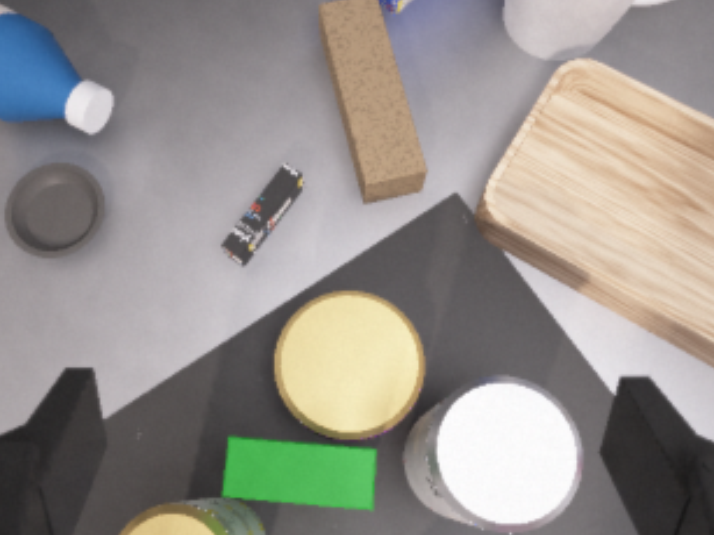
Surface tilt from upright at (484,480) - 90 deg
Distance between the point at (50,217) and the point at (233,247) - 13 cm
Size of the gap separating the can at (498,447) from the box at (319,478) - 2 cm
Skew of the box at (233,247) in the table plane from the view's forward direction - 30 deg
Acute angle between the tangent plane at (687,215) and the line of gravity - 90 deg
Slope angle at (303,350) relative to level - 0 deg
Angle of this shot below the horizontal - 73 deg
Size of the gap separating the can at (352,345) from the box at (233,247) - 5 cm
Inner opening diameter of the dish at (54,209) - 6 cm
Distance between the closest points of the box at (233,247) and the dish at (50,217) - 8 cm
